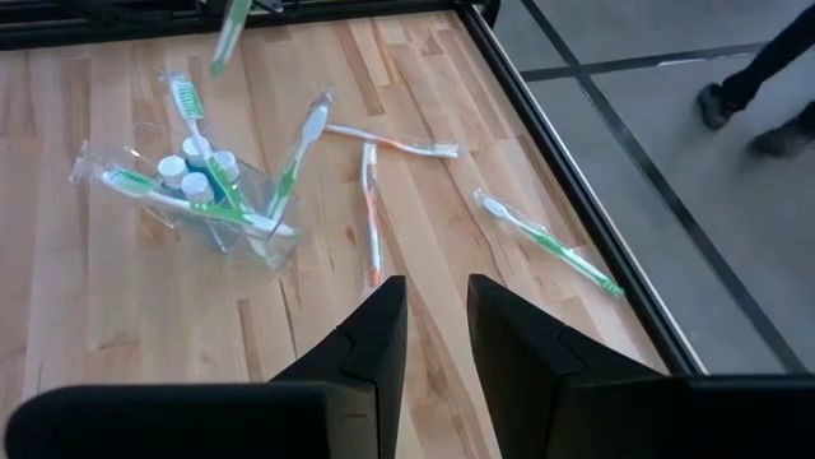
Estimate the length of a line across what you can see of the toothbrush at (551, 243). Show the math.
Real size ≈ 20.1 cm
Endpoints: (474, 192), (623, 292)
Apparent size = sqrt((623 - 474)^2 + (292 - 192)^2) = 179 px
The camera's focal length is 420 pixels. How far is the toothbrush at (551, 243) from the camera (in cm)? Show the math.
Depth = focal length * real size / apparent size = 420 * 20.1 / 179 = 47.2 cm
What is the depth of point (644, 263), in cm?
149.4
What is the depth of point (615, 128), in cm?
182.4
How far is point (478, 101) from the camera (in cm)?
58.8
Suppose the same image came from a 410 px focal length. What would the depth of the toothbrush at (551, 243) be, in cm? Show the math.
Depth = focal length * real size / apparent size = 410 * 20.1 / 179 = 46.0 cm
